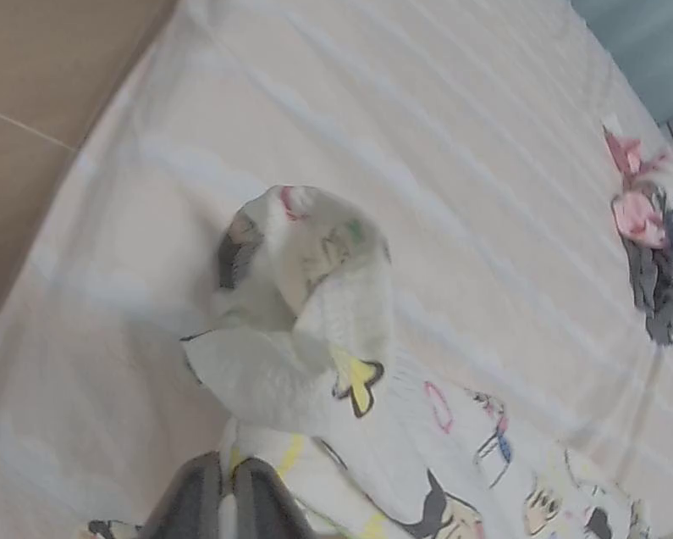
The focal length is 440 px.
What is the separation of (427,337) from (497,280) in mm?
95

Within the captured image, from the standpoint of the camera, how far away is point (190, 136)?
0.21 meters

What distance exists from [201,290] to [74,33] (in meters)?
0.71

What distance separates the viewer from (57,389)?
0.15 m

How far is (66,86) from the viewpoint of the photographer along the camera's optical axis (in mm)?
579

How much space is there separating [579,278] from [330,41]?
0.33 meters

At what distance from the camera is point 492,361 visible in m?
0.30

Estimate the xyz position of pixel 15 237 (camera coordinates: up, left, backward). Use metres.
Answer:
(0.037, 0.423, -0.483)

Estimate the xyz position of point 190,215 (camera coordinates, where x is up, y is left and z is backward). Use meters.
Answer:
(0.025, 0.068, -0.196)

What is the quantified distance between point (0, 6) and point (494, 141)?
79.2cm

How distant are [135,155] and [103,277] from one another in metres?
0.07

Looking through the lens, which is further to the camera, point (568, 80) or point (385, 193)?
point (568, 80)

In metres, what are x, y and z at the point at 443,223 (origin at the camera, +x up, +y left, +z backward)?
(0.031, -0.074, -0.307)

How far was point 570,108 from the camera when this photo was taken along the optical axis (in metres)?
0.60

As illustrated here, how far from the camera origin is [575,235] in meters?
0.45

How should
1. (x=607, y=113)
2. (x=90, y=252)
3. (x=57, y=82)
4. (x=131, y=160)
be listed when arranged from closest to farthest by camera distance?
(x=90, y=252) < (x=131, y=160) < (x=57, y=82) < (x=607, y=113)

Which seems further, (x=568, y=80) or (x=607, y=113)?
(x=607, y=113)

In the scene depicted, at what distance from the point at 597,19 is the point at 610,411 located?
1.42m

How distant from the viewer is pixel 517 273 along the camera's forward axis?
1.154ft

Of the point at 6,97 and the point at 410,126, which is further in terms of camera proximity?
the point at 6,97

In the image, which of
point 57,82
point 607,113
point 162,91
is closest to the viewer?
point 162,91

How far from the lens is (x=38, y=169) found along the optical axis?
523 millimetres

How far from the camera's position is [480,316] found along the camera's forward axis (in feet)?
1.00
